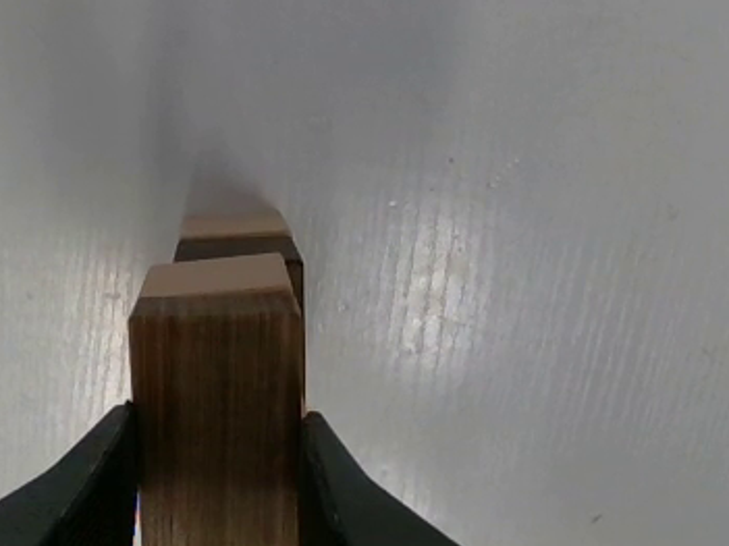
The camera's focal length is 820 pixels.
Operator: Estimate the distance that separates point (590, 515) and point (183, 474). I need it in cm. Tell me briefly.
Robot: Somewhere around 18.3 centimeters.
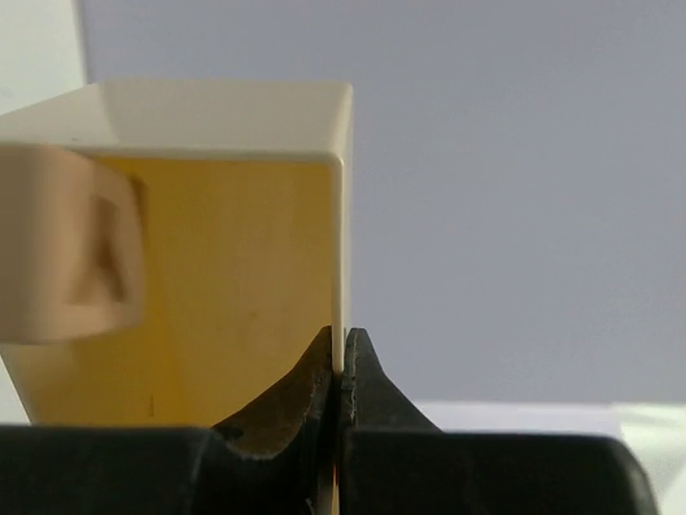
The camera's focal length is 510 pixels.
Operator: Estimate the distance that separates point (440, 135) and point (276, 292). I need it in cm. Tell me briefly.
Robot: Somewhere around 37.7 centimeters.
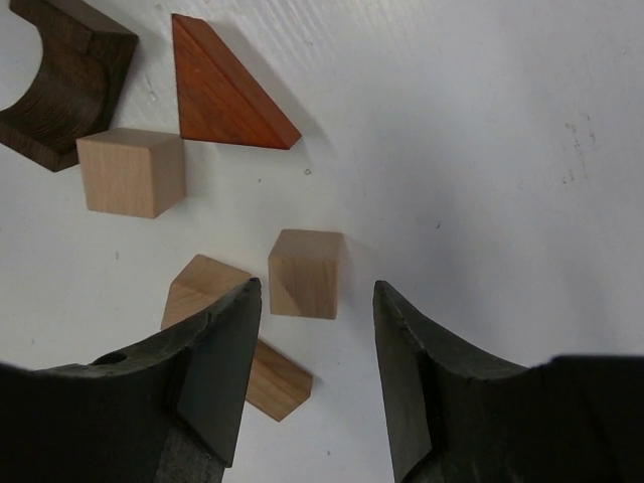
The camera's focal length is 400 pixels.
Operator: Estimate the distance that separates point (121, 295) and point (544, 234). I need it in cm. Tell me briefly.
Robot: Somewhere around 21.9 centimeters.
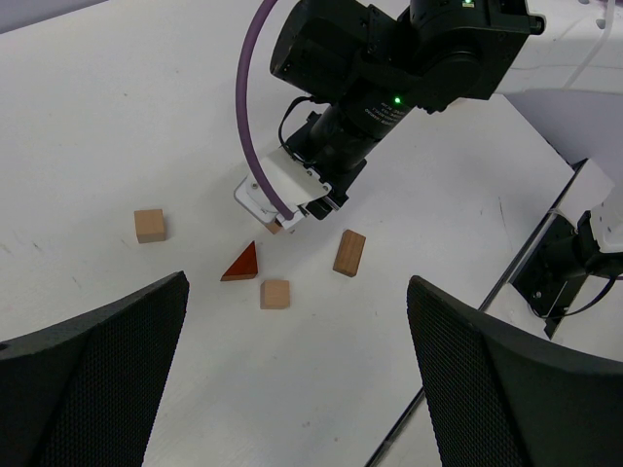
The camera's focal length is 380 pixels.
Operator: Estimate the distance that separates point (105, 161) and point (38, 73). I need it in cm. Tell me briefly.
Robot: Somewhere around 14.5 centimeters.
